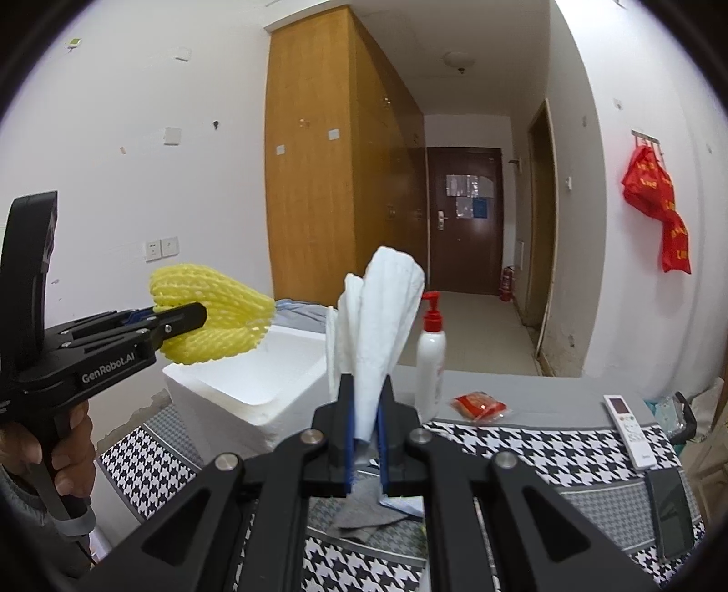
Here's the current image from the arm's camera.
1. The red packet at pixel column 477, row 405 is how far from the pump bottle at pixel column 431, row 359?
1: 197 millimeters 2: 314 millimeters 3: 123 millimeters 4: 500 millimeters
3
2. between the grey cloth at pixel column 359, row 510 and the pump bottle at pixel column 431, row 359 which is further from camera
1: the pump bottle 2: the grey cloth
1
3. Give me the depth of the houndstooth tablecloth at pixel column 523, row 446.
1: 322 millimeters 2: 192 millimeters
1
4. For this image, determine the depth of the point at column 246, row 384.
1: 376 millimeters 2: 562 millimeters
1
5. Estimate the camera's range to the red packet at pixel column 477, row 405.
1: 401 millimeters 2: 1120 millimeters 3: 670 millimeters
1
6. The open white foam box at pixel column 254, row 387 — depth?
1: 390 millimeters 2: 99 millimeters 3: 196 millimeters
1
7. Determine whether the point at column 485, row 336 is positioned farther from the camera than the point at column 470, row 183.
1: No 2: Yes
1
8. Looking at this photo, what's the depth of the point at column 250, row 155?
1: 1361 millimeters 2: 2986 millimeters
1
